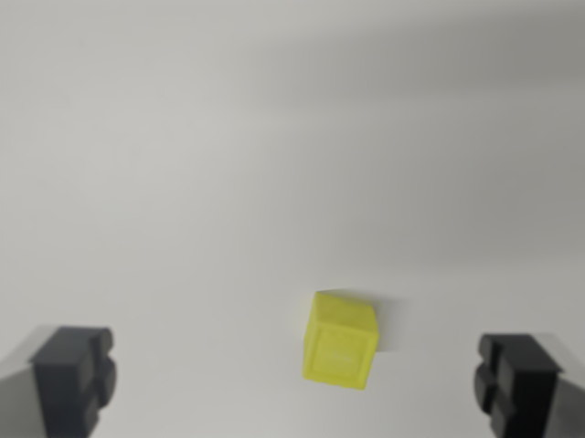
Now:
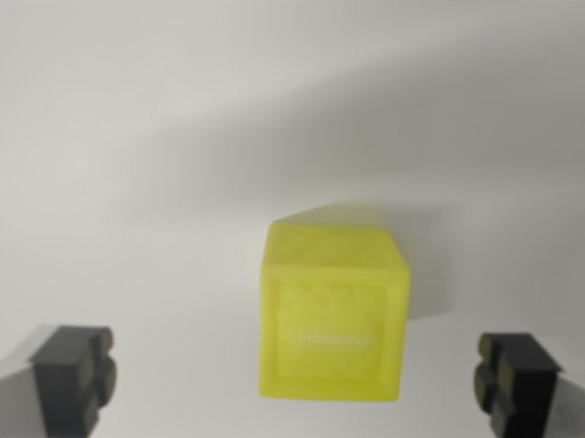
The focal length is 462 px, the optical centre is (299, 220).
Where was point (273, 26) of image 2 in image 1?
[335, 205]
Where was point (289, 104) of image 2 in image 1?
[335, 239]
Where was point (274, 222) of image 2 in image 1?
[317, 292]
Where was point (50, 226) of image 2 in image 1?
[204, 276]
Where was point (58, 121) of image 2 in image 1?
[222, 228]
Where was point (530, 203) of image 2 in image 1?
[444, 304]
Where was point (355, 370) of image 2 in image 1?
[347, 372]
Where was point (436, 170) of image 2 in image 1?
[401, 281]
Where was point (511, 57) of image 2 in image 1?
[443, 237]
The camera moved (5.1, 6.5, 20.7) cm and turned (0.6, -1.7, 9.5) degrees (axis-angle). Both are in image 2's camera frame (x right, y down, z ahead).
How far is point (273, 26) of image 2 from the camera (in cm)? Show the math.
In image 1: (335, 205)
Lens distortion: small
Corrected for the turn = (335, 205) rotated by (-0.6, 1.7, -9.5) degrees = (346, 203)
Disparity in y = 203 − 26 = 177 px
Pixels from centre = 203 − 220 = -17 px
Depth = (focal length × move down − pixels from centre × move ahead) / disparity = (462 × 6.5 − (-17) × 20.7) / 177 = (3003 − (-351.9)) / 177 = 3354.9 / 177 = 19.0 cm
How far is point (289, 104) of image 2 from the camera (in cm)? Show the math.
In image 1: (335, 239)
Lens distortion: small
Corrected for the turn = (335, 239) rotated by (-0.6, 1.7, -9.5) degrees = (352, 237)
Disparity in y = 237 − 104 = 133 px
Pixels from centre = 237 − 220 = 17 px
Depth = (focal length × move down − pixels from centre × move ahead) / disparity = (462 × 6.5 − 17 × 20.7) / 133 = (3003 − 351.9) / 133 = 2651.1 / 133 = 19.9 cm
